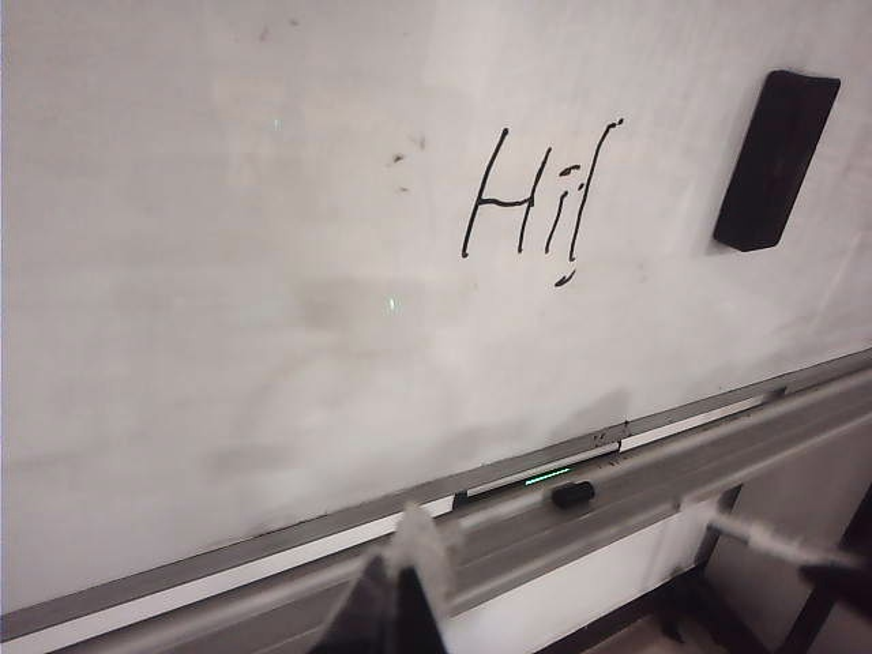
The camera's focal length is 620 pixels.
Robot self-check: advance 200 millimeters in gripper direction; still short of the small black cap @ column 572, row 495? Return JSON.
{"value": true}
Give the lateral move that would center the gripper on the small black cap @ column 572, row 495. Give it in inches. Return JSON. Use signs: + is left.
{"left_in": -4.2}
